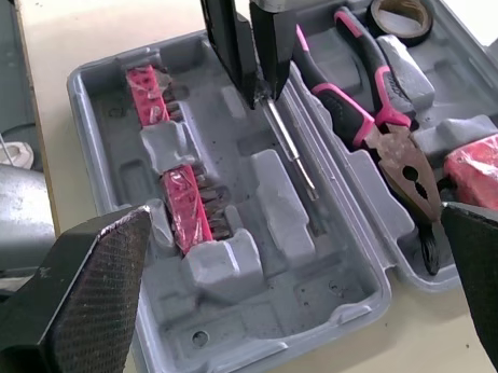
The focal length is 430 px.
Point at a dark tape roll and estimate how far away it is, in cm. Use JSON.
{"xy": [403, 7], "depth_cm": 28.8}
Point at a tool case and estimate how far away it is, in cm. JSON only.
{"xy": [235, 308], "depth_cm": 20.5}
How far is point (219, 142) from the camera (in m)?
0.25
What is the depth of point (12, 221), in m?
0.37
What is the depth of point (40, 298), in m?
0.06
